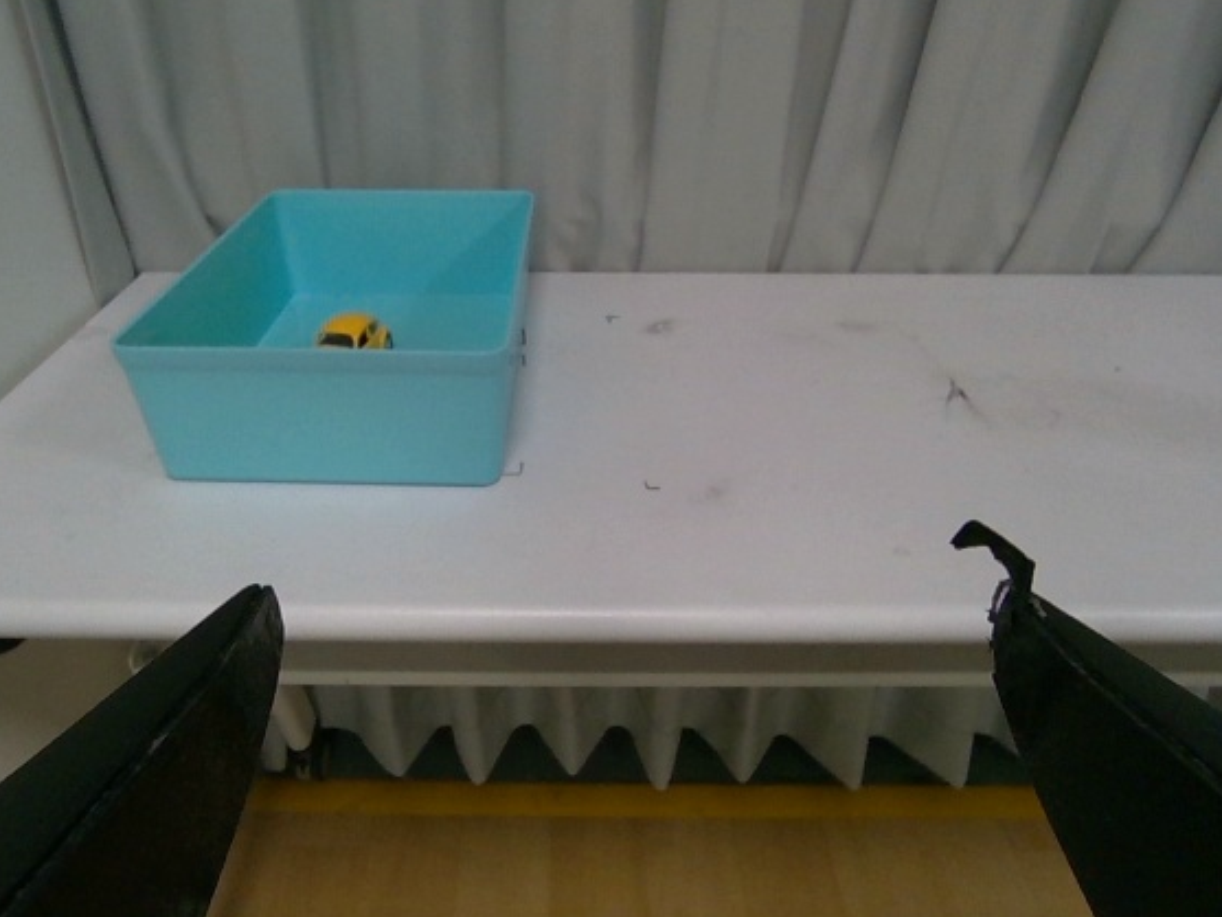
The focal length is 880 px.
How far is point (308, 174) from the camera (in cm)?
74.0
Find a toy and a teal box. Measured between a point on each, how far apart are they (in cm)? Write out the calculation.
Toy: pixel (354, 327), depth ≈ 65.9 cm
Teal box: pixel (251, 323), depth ≈ 70.6 cm
Difference in the image plane ≈ 9.4 cm
Depth difference = 70.6 − 65.9 = 4.7 cm
Total distance = √(difference in the image plane² + depth difference²) = √(9.4² + 4.7²) = 10.5 cm
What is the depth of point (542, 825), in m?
0.968
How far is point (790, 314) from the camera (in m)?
0.788
